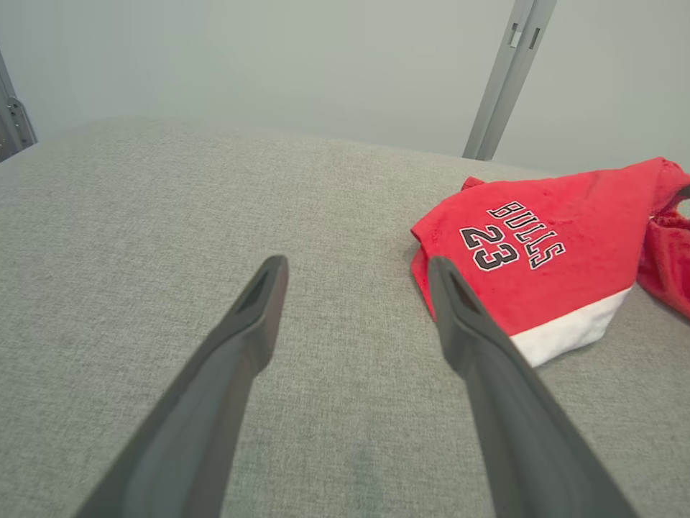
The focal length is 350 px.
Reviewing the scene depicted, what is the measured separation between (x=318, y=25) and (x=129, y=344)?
1.887 feet

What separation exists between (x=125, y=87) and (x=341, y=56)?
39.0 cm

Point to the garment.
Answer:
[535,251]

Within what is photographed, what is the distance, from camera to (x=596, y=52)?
54.7 centimetres

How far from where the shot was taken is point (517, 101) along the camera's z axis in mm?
611

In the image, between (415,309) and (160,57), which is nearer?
(415,309)

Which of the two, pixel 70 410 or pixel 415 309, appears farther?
pixel 415 309

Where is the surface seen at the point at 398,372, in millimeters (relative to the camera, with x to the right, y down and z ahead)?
(27, 57, 178)

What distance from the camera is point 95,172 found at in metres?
0.275

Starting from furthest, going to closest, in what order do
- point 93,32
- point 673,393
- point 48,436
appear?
1. point 93,32
2. point 673,393
3. point 48,436

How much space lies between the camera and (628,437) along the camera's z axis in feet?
0.549

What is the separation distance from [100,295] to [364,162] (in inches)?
9.69

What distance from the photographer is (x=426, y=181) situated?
1.078ft

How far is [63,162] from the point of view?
0.281 meters

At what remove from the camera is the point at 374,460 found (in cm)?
14.9

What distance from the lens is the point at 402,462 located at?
15.0cm

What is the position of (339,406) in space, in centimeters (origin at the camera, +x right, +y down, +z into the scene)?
(-0.2, 6.7, 16.2)

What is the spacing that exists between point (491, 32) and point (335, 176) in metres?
0.463
